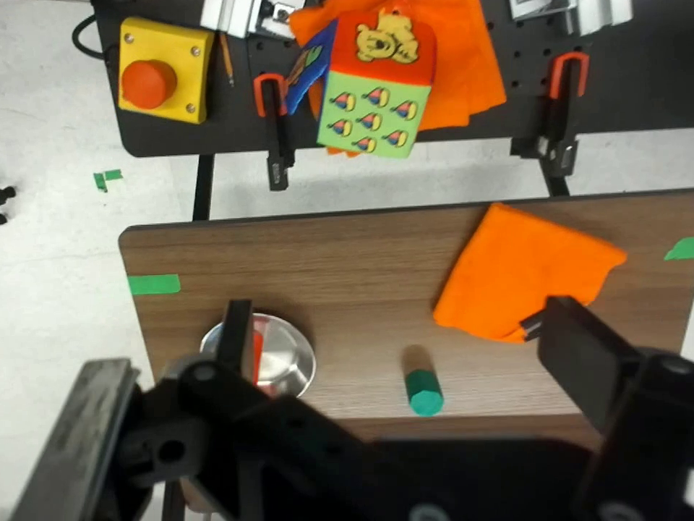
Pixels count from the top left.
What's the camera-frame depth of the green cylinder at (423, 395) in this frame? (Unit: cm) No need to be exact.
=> 62
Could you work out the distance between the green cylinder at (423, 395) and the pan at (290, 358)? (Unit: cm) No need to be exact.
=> 16
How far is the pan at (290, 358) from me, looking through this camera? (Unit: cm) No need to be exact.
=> 65
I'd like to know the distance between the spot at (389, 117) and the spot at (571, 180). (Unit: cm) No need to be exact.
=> 97
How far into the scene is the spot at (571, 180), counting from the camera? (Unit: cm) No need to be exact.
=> 125
